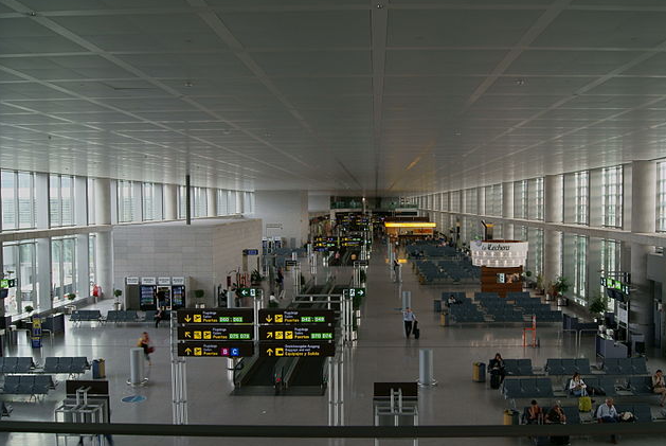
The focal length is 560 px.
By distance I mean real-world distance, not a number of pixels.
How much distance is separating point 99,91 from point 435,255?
45.0 m

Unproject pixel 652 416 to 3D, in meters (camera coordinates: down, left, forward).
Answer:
(4.97, -8.20, 13.88)

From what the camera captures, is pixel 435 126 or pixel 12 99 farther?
pixel 435 126

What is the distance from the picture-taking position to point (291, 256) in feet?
162

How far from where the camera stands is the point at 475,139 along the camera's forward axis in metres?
16.0

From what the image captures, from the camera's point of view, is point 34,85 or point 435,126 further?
point 435,126

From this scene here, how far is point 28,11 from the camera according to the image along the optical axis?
557 cm

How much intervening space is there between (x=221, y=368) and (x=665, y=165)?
62.2 ft

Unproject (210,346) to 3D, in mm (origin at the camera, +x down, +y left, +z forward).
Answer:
(3036, 2991, 13956)

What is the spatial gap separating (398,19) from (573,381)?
42.4 ft

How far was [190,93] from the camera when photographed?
9.66 meters

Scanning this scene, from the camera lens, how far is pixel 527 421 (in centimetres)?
1255

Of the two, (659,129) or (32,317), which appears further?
(32,317)

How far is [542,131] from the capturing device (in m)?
14.0

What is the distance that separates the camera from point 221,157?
21.8 m

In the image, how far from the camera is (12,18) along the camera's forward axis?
18.9 feet

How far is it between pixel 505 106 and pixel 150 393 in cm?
1263

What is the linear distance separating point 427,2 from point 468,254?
4779 cm

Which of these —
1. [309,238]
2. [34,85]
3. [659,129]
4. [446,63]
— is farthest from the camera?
[309,238]

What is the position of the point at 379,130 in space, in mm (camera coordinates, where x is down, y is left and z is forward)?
(-2368, -1209, 14385)

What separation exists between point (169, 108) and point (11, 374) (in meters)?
12.9

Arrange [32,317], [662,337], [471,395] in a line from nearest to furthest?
[471,395]
[662,337]
[32,317]

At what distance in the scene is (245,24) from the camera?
5908 mm
